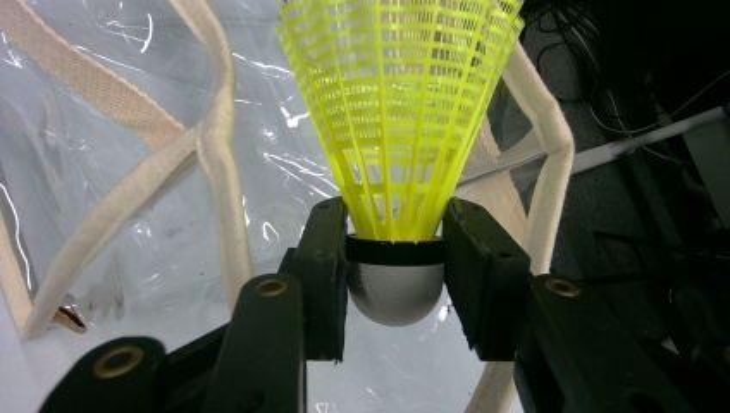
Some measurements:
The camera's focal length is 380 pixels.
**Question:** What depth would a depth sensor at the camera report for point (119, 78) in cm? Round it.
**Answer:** 13 centimetres

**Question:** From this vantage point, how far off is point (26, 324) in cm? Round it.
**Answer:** 20 centimetres

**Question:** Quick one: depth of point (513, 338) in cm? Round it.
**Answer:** 8 centimetres

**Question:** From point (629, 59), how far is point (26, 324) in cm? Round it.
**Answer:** 188 centimetres

